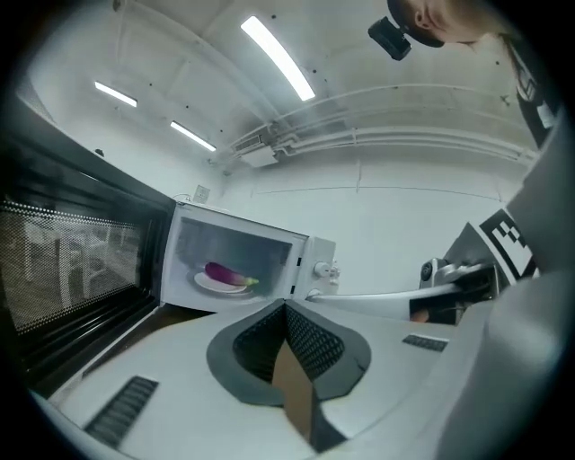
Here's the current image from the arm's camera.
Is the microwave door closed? No, it is not.
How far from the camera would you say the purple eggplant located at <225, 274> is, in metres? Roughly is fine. 0.4 m
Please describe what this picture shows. A wide-angle view from a gripper shows an open microwave containing a purple eggplant on a white plate, in a room with white walls and bright ceiling lights.
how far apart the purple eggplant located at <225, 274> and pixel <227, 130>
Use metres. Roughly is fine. 3.8 m
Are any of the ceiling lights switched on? Yes, several long ceiling lights are glowing.
